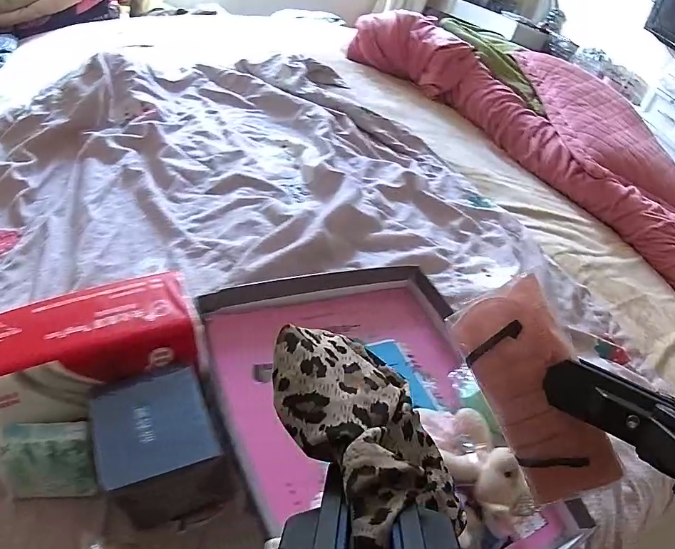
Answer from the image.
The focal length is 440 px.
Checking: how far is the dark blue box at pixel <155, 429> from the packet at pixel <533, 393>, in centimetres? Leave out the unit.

20.5

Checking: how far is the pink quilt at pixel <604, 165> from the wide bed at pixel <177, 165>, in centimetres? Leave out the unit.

77.5

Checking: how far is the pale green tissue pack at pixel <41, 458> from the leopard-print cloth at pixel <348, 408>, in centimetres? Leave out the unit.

22.8

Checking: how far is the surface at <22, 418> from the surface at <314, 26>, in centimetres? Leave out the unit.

167.4

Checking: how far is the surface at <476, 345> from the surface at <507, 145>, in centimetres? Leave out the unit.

85.6

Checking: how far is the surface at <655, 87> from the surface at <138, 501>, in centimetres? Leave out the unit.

245.7

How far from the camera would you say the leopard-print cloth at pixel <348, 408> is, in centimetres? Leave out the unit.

10.8

